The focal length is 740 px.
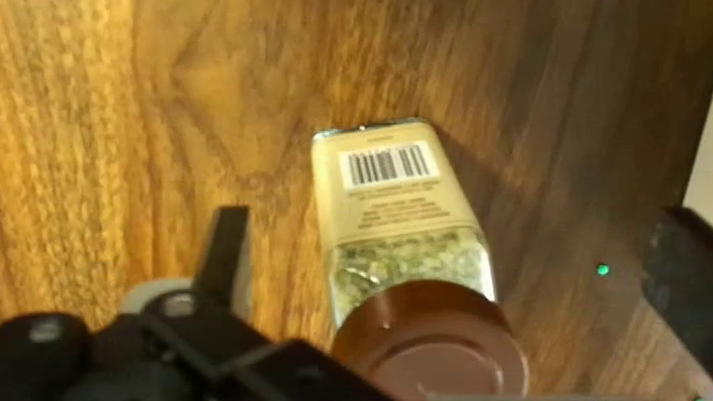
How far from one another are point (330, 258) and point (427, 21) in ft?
0.301

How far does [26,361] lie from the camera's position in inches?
3.85

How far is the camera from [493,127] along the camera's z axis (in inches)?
10.32

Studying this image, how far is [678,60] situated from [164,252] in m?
0.193

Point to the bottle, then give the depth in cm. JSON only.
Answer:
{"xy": [405, 224], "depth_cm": 19.6}

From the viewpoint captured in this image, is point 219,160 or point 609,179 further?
point 609,179

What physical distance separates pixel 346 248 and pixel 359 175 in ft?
0.117

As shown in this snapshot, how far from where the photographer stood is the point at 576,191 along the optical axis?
0.916ft

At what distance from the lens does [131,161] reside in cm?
25.5

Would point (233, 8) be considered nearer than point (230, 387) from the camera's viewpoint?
No

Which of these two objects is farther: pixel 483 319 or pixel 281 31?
pixel 281 31

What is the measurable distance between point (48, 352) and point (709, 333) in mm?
113

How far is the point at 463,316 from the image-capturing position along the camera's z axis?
0.549ft

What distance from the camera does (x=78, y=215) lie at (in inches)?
10.36

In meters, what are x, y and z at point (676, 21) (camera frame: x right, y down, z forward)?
(0.105, -0.059, 0.249)

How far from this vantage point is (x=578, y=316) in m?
0.309

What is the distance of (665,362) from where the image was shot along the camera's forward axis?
12.85 inches

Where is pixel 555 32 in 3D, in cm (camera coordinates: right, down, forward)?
(6.5, -5.6, 24.6)

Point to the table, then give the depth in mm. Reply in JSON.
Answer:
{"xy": [202, 11], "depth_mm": 230}
